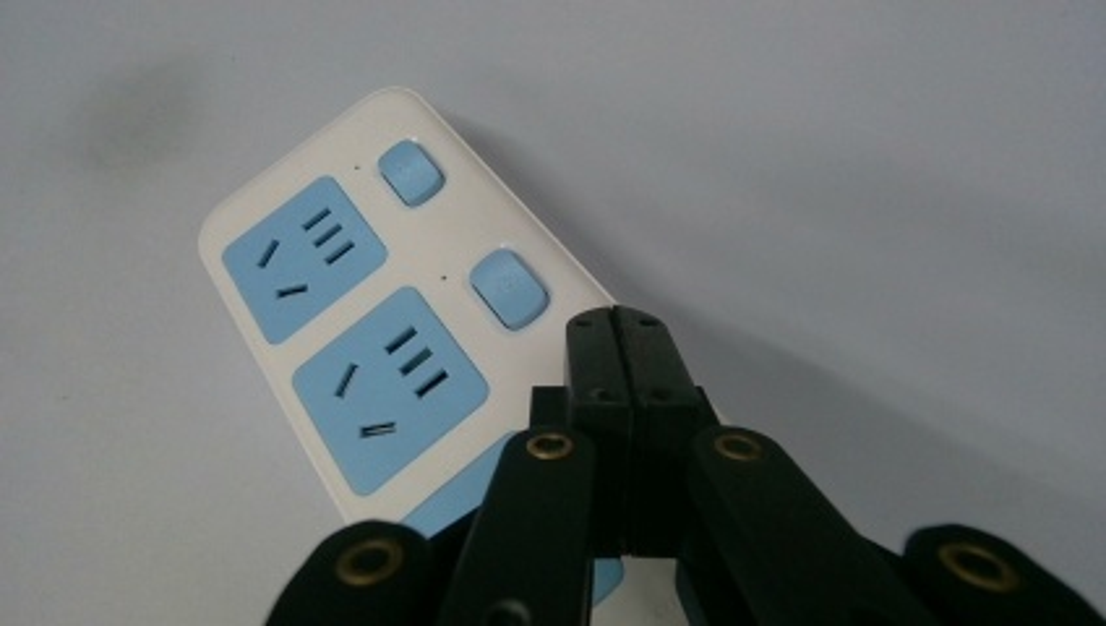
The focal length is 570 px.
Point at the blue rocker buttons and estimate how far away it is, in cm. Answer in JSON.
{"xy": [504, 288], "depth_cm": 12.1}
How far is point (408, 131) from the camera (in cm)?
14.3
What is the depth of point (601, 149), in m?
0.165
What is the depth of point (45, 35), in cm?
24.0
